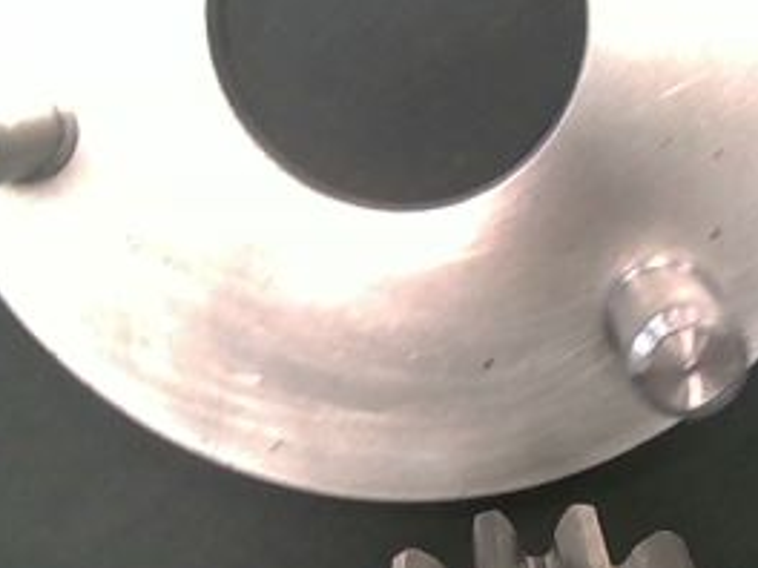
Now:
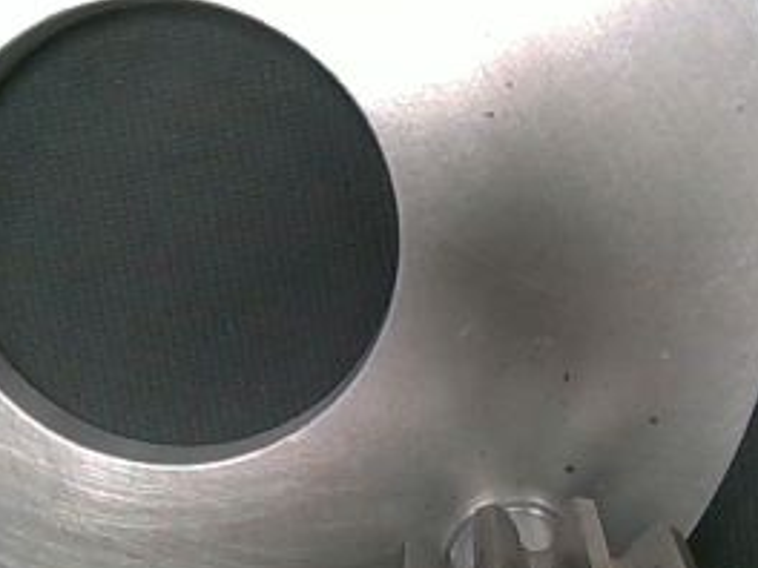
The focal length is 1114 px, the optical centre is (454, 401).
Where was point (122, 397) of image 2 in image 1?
[345, 159]
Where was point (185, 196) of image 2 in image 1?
out of view
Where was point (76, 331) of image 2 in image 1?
[313, 101]
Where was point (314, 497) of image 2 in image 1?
[500, 248]
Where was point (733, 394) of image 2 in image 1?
out of view
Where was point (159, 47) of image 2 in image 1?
out of view
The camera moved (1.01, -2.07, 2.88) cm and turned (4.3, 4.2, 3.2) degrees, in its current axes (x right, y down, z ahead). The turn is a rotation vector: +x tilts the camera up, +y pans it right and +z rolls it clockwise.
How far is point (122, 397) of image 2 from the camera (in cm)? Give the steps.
Same point in image 1: (345, 159)
Lens distortion: small
With the camera's turn undone = (345, 159) rotated by (-4.3, -4.2, -3.2) degrees = (253, 252)
Parallax in y = 252 - 397 = -145 px
Pixels from centre = 252 - 401 = -149 px
Depth = (focal length · move down - pixels from centre · move ahead) / parallax = (1114 · (-2.07) - (-149) · 2.88) / (-145) = (-2305.98 - (-429.12)) / (-145) = -1876.86 / (-145) = 12.9 cm
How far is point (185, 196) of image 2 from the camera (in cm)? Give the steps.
Same point in image 1: out of view, so can't triangulate
Depth ≈ 12.3 cm
